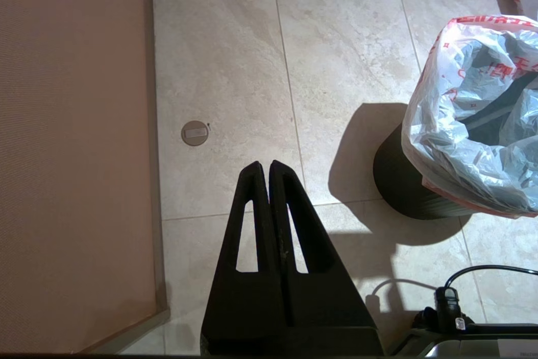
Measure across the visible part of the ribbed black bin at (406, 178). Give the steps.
Real span ≈ 17.7 cm
Edges: (379, 147), (440, 217)
Apparent span = √((440 - 379)² + (217 - 147)²) = 93 px
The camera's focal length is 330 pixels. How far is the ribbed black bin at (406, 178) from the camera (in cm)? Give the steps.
Depth = focal length × real span / apparent span = 330 × 17.7 / 93 = 62.8 cm
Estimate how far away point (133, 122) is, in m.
0.57
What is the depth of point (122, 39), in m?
0.58
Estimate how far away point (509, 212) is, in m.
0.41
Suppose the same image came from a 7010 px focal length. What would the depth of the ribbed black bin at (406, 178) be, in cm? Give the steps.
Depth = focal length × real span / apparent span = 7010 × 17.7 / 93 = 1334.2 cm
